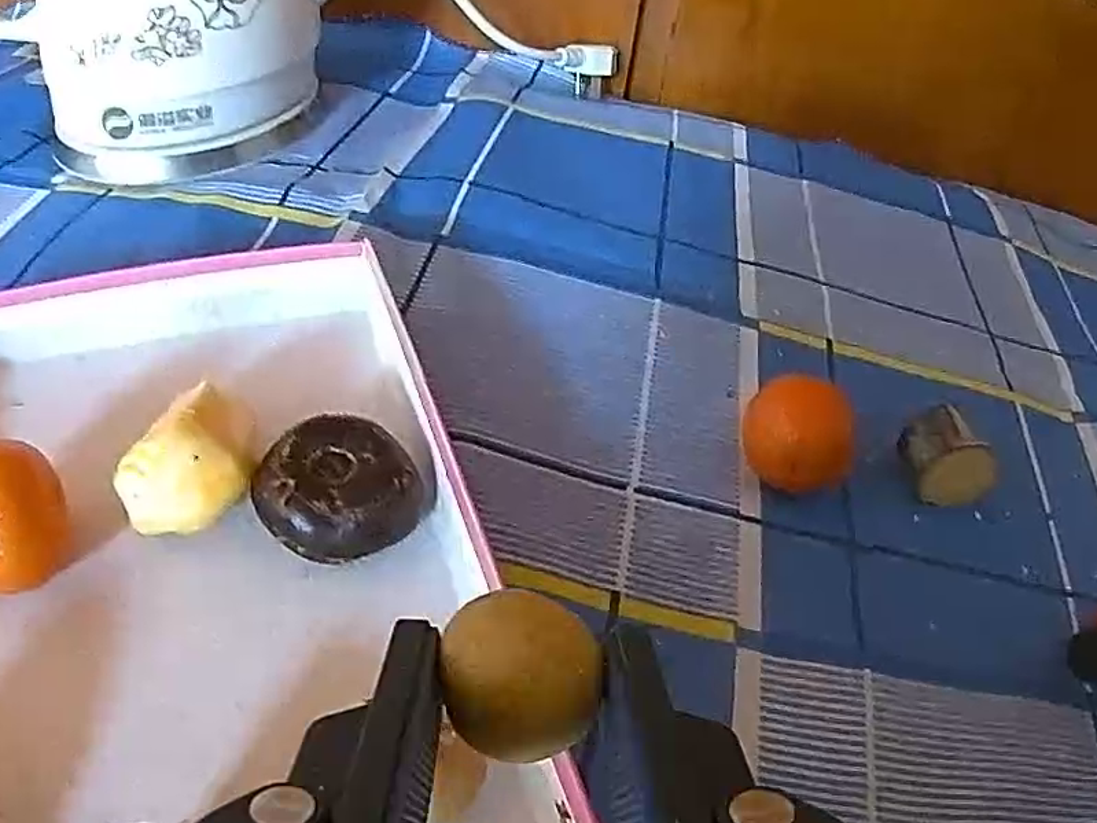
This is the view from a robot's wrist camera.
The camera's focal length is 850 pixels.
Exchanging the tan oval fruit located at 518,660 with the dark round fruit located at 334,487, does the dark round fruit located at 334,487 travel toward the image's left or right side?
right
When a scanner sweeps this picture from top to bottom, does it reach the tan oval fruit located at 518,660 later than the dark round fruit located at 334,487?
yes
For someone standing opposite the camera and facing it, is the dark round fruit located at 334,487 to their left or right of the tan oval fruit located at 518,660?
right
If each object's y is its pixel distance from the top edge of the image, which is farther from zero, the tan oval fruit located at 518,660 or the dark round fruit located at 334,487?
the tan oval fruit
